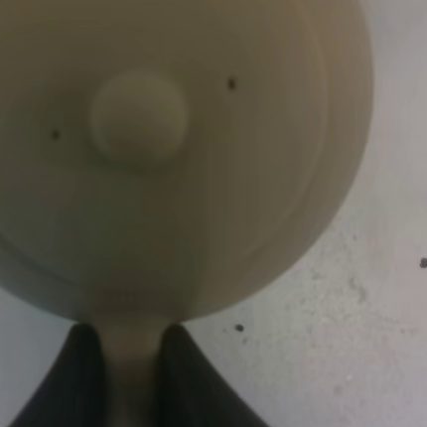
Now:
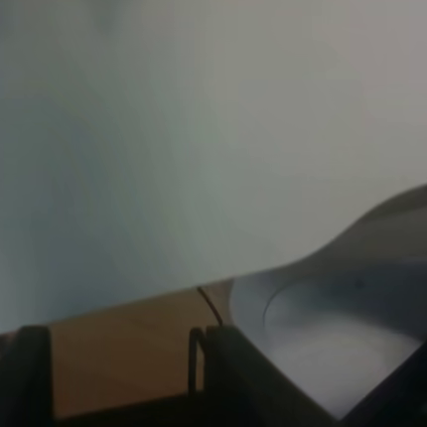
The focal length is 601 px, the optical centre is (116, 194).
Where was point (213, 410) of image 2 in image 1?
on the gripper
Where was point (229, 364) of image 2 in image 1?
on the gripper
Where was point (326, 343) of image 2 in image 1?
out of view
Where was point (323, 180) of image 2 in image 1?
out of view
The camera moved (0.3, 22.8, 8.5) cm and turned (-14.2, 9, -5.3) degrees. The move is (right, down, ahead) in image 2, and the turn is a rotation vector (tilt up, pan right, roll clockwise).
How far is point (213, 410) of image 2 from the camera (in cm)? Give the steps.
Match in image 1: it moves with the camera, so can't triangulate
Depth ≈ 11.1 cm
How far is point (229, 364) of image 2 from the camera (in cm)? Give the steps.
Match in image 1: it moves with the camera, so can't triangulate
Depth ≈ 10.0 cm
